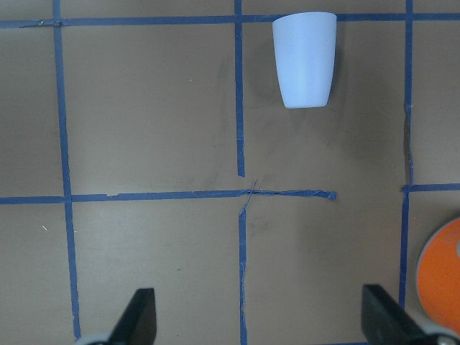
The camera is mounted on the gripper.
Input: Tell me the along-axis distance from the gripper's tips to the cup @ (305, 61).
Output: 25.8 centimetres
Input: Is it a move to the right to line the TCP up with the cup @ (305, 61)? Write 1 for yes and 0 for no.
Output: 1
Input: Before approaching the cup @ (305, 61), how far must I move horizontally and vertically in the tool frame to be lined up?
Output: right by 7.4 centimetres, up by 16.6 centimetres
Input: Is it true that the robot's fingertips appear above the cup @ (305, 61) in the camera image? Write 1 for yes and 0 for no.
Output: 0
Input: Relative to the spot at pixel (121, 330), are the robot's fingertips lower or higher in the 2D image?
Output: higher
